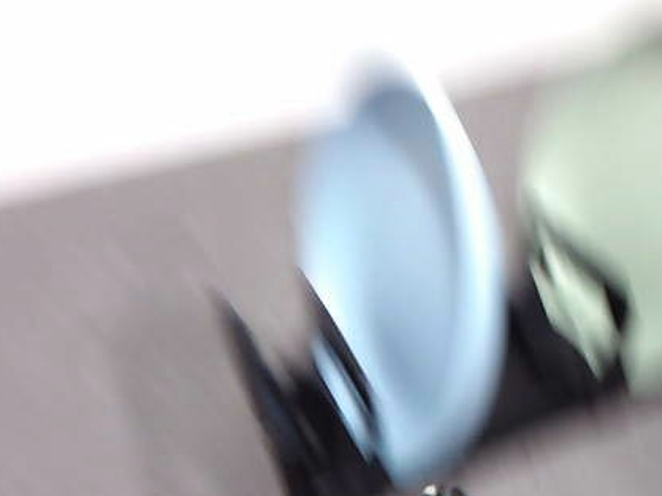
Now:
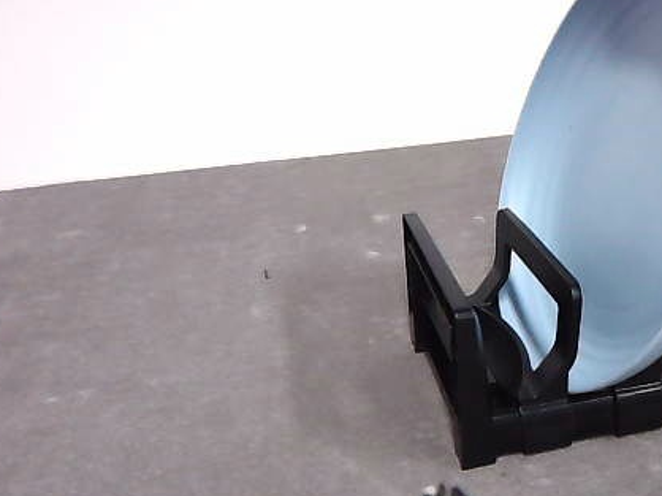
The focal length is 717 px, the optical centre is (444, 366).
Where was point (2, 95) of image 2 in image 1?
out of view
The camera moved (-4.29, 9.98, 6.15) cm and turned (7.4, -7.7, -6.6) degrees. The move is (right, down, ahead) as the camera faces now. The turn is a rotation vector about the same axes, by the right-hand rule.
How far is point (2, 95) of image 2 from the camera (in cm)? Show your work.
Same point in image 1: out of view, so can't triangulate
Depth by eye ~ 66.2 cm
